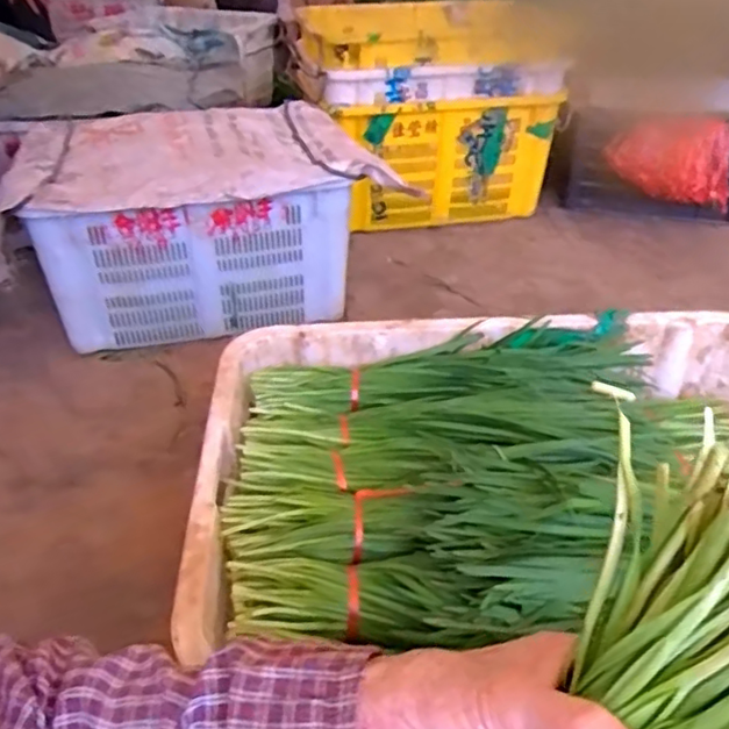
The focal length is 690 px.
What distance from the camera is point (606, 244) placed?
1.741 m

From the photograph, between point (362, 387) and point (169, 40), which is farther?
point (169, 40)

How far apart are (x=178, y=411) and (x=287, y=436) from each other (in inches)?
22.82

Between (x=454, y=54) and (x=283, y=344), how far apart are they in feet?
3.620

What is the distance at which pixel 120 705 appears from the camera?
1.069 ft

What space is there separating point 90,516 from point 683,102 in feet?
5.319

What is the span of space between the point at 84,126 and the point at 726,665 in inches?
59.61

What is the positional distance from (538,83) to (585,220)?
1.294 feet

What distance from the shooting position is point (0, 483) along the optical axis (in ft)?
3.639

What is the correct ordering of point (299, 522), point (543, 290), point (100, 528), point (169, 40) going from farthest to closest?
point (169, 40)
point (543, 290)
point (100, 528)
point (299, 522)

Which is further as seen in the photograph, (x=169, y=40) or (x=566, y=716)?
(x=169, y=40)

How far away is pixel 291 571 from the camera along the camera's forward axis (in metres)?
0.602

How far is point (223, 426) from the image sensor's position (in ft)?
2.354

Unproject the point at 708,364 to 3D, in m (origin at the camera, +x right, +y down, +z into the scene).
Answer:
(0.442, -0.001, 0.905)

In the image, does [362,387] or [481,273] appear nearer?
[362,387]

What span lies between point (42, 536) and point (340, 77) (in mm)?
1178

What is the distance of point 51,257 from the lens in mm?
1262

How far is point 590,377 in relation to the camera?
833mm

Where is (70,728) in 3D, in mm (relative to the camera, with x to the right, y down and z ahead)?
(-138, 170, 321)

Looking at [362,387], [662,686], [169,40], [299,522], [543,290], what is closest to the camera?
[662,686]

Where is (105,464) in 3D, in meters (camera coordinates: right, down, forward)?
(-0.439, 0.169, 1.151)

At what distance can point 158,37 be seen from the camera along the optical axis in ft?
6.709

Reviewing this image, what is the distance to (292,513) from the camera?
0.648m
